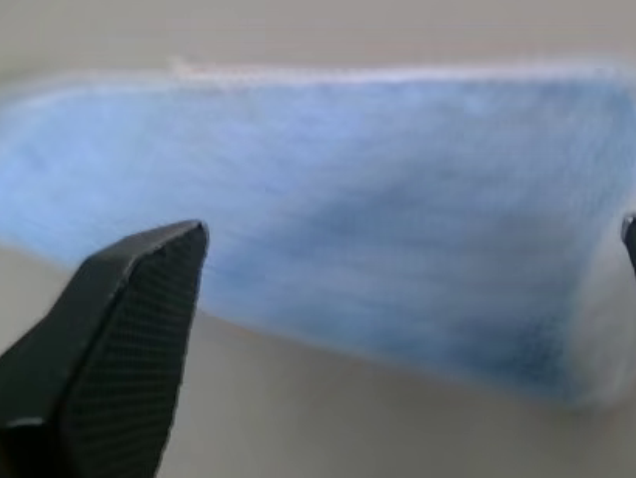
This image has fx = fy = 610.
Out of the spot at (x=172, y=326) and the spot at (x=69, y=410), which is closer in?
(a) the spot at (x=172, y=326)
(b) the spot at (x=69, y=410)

b

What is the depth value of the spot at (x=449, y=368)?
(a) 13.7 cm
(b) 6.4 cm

a

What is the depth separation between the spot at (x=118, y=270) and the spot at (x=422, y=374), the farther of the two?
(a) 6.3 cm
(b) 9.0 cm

a

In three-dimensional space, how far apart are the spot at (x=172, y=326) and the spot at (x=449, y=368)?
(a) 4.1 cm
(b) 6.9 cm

b

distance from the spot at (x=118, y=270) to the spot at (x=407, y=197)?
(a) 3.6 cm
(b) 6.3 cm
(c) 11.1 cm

c

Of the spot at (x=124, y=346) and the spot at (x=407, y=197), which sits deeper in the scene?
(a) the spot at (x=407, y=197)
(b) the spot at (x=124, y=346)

a

